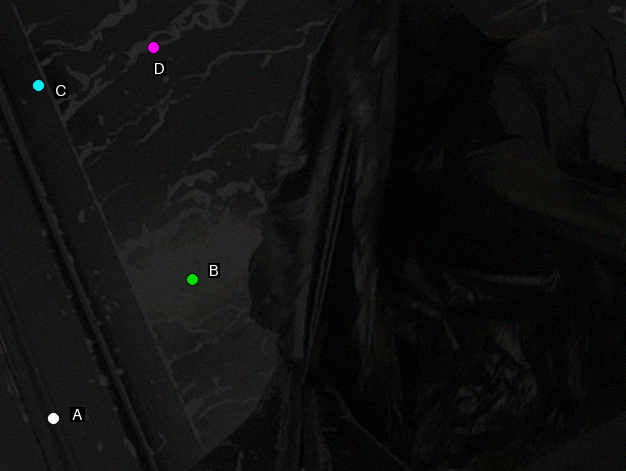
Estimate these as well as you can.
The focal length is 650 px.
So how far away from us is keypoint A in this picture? approx. 42.7 cm
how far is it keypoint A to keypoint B approx. 13.5 cm
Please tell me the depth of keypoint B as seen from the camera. approx. 42.9 cm
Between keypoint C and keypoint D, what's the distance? approx. 9.2 cm
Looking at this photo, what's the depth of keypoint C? approx. 48.2 cm
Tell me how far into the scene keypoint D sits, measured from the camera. approx. 46.8 cm
